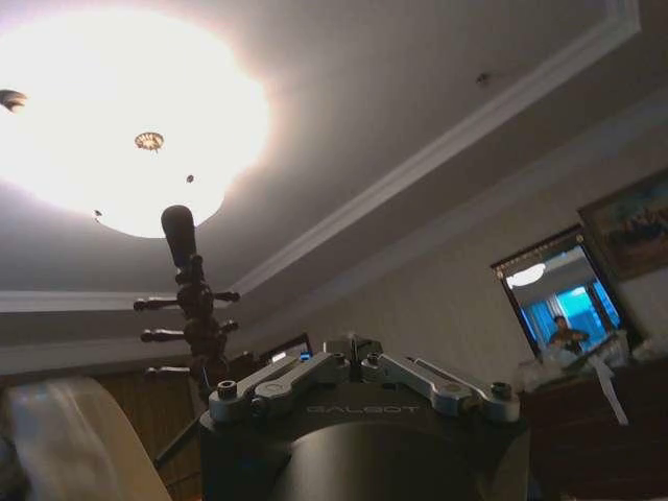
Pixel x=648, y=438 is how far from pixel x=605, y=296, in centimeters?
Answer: 97.9
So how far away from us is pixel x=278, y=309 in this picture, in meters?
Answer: 5.169
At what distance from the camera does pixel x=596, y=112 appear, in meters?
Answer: 2.878
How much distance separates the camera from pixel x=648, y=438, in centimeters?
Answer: 241.5
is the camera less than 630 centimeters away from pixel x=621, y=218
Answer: yes
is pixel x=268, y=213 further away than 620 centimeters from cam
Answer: no
